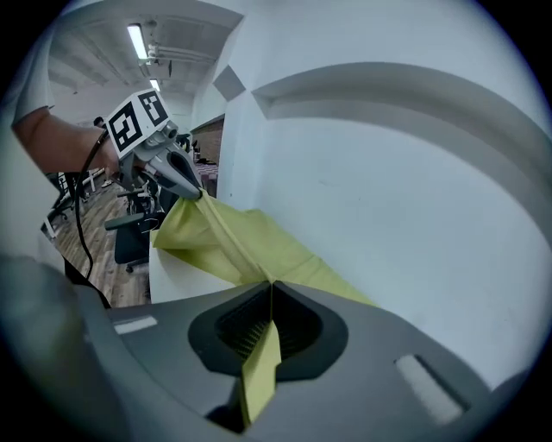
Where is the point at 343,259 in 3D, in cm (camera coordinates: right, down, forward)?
(30.6, 18.6, 53.0)

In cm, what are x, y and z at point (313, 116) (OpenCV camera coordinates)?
(18.9, -50.5, 53.6)

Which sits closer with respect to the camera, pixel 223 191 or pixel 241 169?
pixel 241 169

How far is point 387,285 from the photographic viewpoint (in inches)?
15.00

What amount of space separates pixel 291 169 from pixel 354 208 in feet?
1.311

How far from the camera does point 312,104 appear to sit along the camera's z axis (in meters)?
0.521

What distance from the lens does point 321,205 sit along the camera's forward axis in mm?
596

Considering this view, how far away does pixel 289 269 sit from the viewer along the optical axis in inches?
18.46

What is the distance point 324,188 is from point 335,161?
128 millimetres

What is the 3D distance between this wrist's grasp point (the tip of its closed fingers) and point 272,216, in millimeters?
798

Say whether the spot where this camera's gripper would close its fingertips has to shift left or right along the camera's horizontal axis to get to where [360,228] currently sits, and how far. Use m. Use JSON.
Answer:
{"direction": "right", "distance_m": 0.344}

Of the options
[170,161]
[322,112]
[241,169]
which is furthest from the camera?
[241,169]

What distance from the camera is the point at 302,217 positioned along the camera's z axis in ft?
2.279

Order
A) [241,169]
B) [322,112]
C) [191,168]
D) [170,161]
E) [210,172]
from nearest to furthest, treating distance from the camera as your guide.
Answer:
1. [170,161]
2. [191,168]
3. [322,112]
4. [241,169]
5. [210,172]

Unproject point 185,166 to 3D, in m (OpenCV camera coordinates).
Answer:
(-0.176, -0.101, 0.214)

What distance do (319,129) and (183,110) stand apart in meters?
6.622

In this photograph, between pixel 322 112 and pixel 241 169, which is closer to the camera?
pixel 322 112

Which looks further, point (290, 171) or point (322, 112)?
point (290, 171)

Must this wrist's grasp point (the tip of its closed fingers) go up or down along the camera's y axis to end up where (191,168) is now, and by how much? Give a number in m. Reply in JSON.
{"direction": "up", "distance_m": 0.149}

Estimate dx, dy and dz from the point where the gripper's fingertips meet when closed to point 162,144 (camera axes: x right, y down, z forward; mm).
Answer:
(-188, -180, 59)

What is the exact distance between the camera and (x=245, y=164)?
0.910 metres

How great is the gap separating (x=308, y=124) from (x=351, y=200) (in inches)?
17.17

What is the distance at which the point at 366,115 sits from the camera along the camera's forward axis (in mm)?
360

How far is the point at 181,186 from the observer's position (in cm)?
19.1

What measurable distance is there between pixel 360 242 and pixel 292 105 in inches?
31.50

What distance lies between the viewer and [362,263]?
18.25 inches

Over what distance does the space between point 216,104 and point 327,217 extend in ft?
6.549
